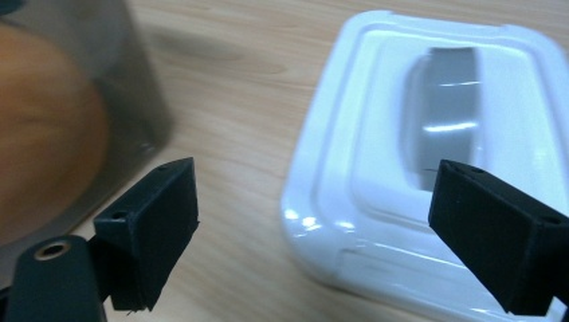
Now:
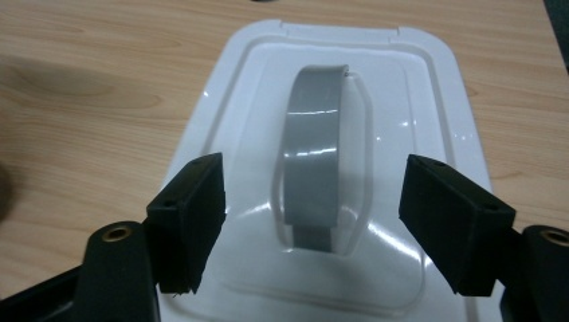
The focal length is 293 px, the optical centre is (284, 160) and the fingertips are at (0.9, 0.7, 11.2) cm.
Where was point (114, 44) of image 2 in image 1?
[238, 21]
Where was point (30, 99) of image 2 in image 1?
[174, 59]
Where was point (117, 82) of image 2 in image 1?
[244, 51]
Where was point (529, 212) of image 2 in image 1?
out of view
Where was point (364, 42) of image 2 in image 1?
[470, 35]
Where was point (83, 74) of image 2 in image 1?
[215, 43]
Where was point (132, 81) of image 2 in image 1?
[257, 51]
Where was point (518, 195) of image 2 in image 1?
out of view
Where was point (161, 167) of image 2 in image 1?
[293, 120]
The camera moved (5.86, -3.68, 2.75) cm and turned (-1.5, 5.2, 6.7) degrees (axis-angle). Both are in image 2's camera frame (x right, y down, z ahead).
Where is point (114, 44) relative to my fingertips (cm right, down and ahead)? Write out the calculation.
Match in image 1: (238, 21)
Lens distortion: small
Without the rotation = (238, 21) rotated by (1.5, -5.2, -6.7) degrees = (192, 17)
Parallax in x = 192 - 114 = 78 px
Pixels from centre = 192 - 284 = -92 px
Depth = (focal length * move right - pixels from centre * move ahead) / parallax = (293 * 5.86 - (-92) * 2.75) / 78 = (1716.98 - (-253)) / 78 = 1969.98 / 78 = 25.3 cm
Right of the camera = (x - centre x) * depth / focal length = (114 - 284) * 25.3 / 293 = -14.7 cm
Down from the camera = (y - centre y) * depth / focal length = (44 - 160) * 25.3 / 293 = -10.0 cm
Offset = (right, down, depth) - fingertips = (-14.7, -10.0, 25.3) - (0.9, 0.7, 11.2) = (-15.6, -10.7, 14.1) cm
Would the fingertips close on that exact spot? no
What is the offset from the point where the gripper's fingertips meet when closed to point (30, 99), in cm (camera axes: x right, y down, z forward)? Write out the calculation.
Match in image 1: (174, 59)
Lens distortion: small
Without the rotation = (174, 59) rotated by (1.5, -5.2, -6.7) degrees = (129, 62)
Parallax in x = 129 - 30 = 99 px
Pixels from centre = 129 - 284 = -155 px
Depth = (focal length * move right - pixels from centre * move ahead) / parallax = (293 * 5.86 - (-155) * 2.75) / 99 = (1716.98 - (-426.25)) / 99 = 2143.23 / 99 = 21.6 cm
Right of the camera ≈ -18.9 cm
Down from the camera ≈ -4.6 cm
Offset = (right, down, depth) - fingertips = (-18.9, -4.6, 21.6) - (0.9, 0.7, 11.2) = (-19.8, -5.3, 10.4) cm
Would the fingertips close on that exact spot? no
